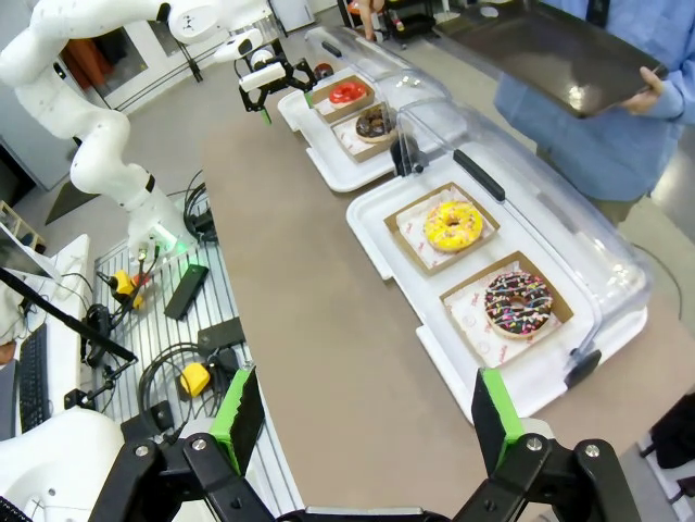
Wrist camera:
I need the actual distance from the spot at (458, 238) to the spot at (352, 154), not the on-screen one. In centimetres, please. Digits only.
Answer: 31.6
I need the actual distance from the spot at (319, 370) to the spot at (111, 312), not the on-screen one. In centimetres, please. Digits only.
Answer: 73.8
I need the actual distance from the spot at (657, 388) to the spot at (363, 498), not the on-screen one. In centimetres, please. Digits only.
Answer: 42.3
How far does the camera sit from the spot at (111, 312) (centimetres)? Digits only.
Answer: 95.3
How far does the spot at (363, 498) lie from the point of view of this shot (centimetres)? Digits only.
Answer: 44.7
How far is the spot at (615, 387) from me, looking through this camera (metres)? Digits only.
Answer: 0.427
